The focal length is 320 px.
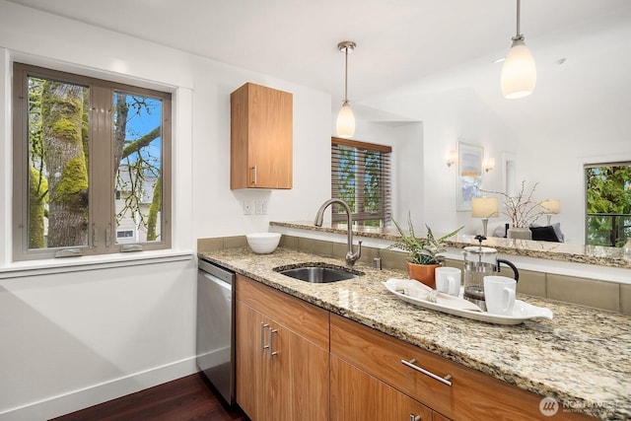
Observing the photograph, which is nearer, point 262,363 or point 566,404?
point 566,404

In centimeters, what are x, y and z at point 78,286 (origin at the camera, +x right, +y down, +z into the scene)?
(-145, 47, 195)

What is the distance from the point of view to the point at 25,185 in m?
1.89

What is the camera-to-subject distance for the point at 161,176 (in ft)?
7.84

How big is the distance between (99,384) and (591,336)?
8.25 feet

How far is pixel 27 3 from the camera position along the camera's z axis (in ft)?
5.82

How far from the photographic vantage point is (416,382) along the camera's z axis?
2.92 feet

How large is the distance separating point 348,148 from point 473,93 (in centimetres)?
277

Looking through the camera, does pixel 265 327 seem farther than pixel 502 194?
No

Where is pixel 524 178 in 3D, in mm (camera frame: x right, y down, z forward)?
(4111, -622, 6266)

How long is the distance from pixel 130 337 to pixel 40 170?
1200 millimetres

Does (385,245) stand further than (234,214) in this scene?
No

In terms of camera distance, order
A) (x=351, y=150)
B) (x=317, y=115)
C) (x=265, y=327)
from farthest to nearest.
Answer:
(x=351, y=150) → (x=317, y=115) → (x=265, y=327)

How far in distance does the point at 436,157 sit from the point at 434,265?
3.58 metres

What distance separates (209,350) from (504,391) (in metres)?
1.92

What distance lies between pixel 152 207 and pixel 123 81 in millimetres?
889

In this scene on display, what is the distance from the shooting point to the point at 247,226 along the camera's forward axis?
2.68 m

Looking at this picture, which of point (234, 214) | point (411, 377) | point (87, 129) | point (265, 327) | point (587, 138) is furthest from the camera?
point (587, 138)

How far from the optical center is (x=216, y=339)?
2045 millimetres

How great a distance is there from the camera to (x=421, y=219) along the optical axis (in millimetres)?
4395

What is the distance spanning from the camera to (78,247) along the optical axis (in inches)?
80.7

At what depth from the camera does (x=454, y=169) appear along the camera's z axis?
4.86m

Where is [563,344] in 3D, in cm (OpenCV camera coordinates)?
(64, 35, 82)
